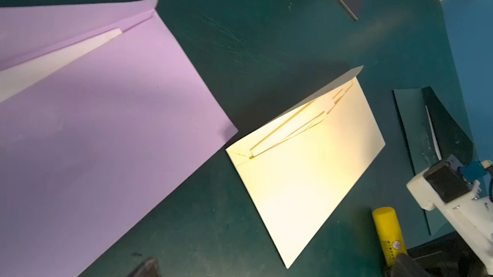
With 26 cm more along my pointing direction, would I still be short of the yellow glue stick?
A: Yes B: No
B
State the lateral offset of the yellow glue stick with respect to the gripper tips.
A: left by 12.2 cm B: right by 12.2 cm
B
